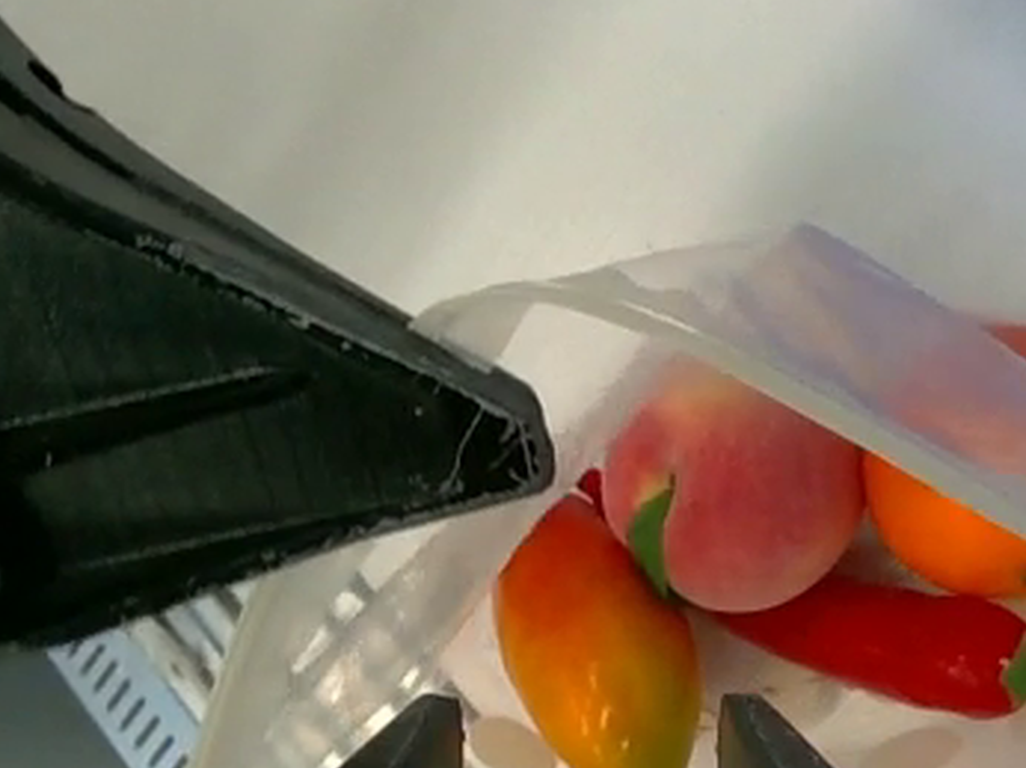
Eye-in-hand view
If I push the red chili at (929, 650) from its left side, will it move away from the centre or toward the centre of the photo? away from the centre
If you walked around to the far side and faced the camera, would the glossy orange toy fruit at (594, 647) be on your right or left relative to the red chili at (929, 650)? right
